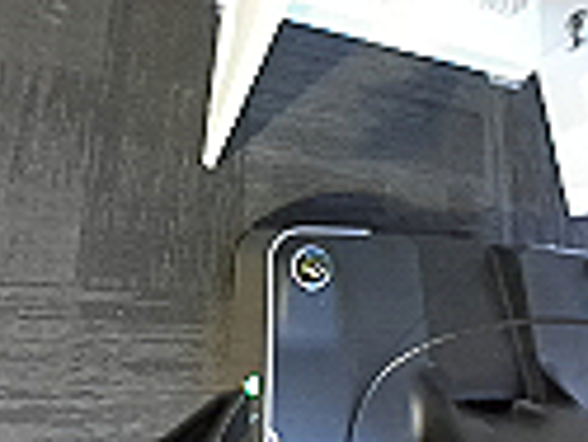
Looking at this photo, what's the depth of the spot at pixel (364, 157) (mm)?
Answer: About 908 millimeters.
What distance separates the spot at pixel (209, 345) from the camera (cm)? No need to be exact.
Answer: About 73 centimeters.
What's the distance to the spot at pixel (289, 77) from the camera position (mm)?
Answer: About 884 millimeters.
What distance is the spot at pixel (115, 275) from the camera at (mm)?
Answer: About 702 millimeters.
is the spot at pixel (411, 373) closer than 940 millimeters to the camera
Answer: Yep.
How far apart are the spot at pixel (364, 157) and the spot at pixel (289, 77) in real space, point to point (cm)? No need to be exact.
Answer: About 23 centimeters.
